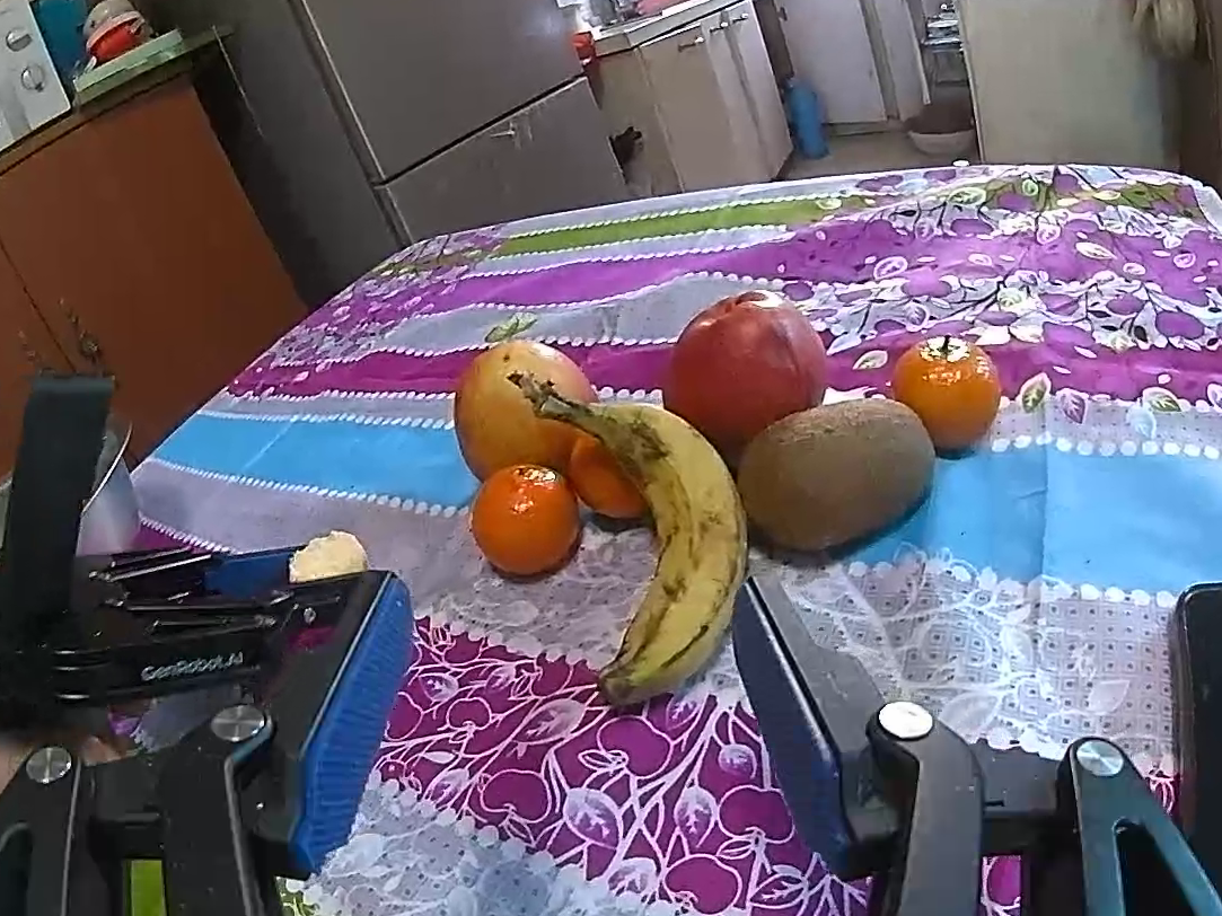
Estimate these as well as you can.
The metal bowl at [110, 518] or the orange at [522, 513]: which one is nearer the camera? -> The orange
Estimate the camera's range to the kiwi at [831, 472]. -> 22.4 cm
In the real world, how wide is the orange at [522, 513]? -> 4.3 cm
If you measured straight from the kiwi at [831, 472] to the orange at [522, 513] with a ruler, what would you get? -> 11.8 cm
